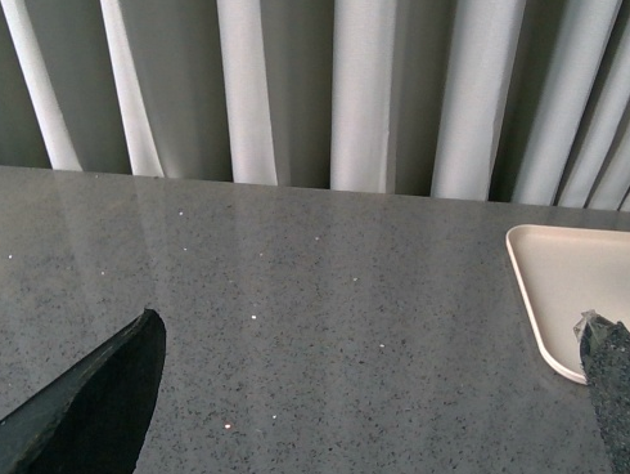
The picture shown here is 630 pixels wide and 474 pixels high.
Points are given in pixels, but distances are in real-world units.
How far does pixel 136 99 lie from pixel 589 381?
0.606m

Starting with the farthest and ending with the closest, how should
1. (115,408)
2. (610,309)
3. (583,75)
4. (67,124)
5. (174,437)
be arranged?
(67,124) → (583,75) → (610,309) → (174,437) → (115,408)

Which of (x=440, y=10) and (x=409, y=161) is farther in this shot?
(x=409, y=161)

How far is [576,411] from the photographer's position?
1.252 ft

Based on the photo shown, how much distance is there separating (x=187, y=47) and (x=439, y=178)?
351mm

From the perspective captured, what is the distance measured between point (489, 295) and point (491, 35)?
0.268 meters

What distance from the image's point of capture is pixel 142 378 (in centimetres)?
9.0

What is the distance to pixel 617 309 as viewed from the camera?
1.564 ft

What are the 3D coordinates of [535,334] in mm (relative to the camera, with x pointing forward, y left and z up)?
(430, -186, -82)

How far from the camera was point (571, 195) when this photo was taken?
2.074ft

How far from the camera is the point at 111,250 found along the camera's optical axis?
54.7 centimetres

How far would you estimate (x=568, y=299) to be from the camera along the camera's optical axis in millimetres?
488

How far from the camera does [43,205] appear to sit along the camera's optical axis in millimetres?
624

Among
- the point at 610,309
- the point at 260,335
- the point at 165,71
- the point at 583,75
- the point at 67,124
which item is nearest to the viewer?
the point at 260,335

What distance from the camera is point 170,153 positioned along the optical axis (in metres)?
0.666

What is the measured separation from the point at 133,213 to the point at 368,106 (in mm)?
304

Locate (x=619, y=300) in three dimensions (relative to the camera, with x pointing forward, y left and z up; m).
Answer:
(0.488, -0.292, -0.061)

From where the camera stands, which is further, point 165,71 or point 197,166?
point 197,166

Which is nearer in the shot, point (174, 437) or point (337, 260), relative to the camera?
point (174, 437)

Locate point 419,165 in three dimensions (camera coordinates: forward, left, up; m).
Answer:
(0.663, -0.136, 0.093)

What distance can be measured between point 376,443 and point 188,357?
0.540 feet

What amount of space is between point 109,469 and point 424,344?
380 mm

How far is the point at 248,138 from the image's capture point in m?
0.637
